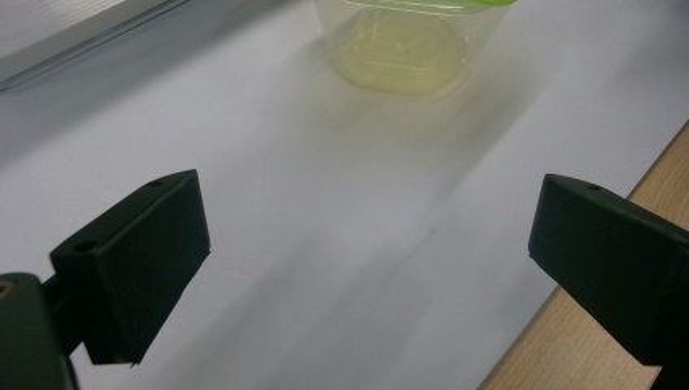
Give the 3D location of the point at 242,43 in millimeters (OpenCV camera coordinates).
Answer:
(-55, -83, 191)

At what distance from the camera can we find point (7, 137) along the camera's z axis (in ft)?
0.524

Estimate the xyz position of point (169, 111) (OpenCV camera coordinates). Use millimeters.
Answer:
(-83, -40, 168)

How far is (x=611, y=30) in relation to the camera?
7.83 inches

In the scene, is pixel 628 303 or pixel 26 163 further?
pixel 26 163

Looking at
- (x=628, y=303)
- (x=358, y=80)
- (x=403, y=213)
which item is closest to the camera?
(x=628, y=303)

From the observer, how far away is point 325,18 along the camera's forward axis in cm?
20.1

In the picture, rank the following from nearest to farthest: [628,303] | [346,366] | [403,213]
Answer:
1. [628,303]
2. [346,366]
3. [403,213]

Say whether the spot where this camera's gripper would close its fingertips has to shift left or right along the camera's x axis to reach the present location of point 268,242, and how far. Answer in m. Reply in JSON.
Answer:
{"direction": "left", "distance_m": 0.039}

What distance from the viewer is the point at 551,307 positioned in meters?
0.125

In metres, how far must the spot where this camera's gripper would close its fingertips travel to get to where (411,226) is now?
0.034

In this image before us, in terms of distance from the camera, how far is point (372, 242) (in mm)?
136

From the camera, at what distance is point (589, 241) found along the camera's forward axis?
0.225ft

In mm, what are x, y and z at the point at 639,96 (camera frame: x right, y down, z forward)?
(148, -50, 176)

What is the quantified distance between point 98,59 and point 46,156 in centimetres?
6.2

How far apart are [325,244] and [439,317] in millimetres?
49

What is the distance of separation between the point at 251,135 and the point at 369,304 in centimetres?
9.1

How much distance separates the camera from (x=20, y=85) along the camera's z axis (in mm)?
175

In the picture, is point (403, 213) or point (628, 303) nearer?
point (628, 303)

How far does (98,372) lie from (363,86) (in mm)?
153

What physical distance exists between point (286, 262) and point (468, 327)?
0.069 m

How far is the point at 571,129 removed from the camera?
0.165 metres

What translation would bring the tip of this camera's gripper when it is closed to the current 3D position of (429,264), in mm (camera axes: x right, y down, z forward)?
(22, 24, 21)

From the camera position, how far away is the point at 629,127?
0.166 m

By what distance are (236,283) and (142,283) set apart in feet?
0.203

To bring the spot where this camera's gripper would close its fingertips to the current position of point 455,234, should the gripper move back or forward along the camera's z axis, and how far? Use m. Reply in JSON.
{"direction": "forward", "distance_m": 0.027}

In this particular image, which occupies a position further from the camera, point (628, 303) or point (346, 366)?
point (346, 366)
